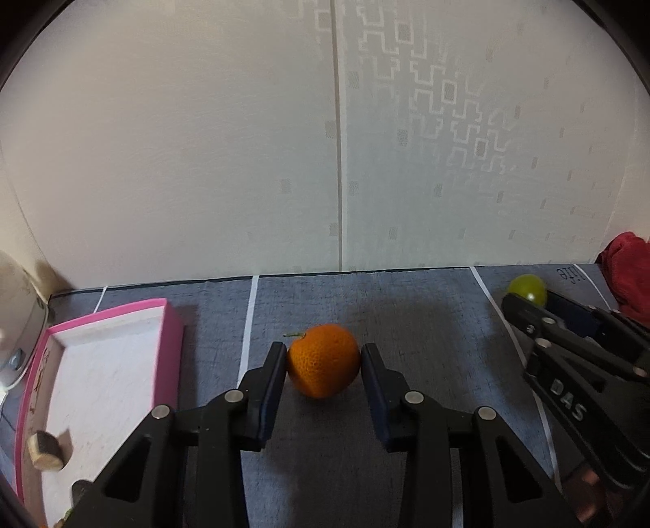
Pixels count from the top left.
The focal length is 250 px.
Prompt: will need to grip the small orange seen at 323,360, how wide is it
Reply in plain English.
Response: Something like 3.3 centimetres.

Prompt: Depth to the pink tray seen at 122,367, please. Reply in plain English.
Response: It's about 12.7 centimetres away.

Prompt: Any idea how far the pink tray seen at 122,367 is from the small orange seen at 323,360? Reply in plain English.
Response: It's about 14.8 centimetres.

